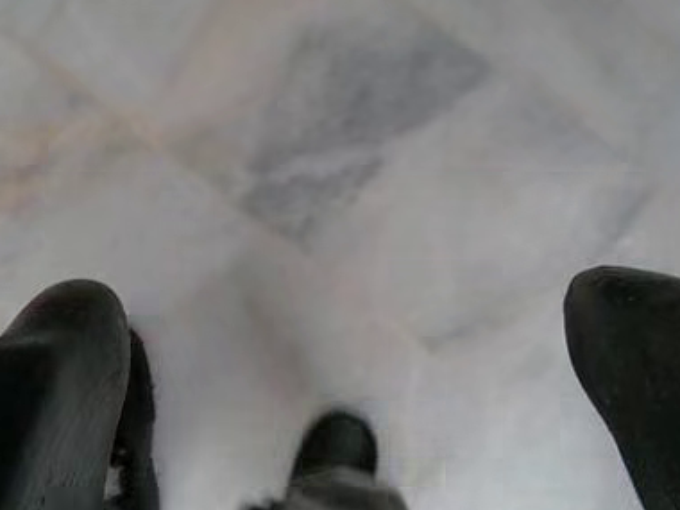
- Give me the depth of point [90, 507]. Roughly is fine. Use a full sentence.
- Point [90, 507] sits 3 inches from the camera.
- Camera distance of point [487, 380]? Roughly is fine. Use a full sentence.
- Point [487, 380] lies at roughly 25 inches from the camera.
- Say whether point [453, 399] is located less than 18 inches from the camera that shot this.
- No
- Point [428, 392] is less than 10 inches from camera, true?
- No
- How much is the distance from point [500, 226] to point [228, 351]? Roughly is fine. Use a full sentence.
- The straight-line distance between point [500, 226] and point [228, 351] is 11 inches.
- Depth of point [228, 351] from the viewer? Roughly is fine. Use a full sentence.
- The camera sees point [228, 351] at a depth of 25 inches.
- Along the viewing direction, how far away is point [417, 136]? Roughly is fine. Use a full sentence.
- Looking through the camera, point [417, 136] is about 26 inches away.
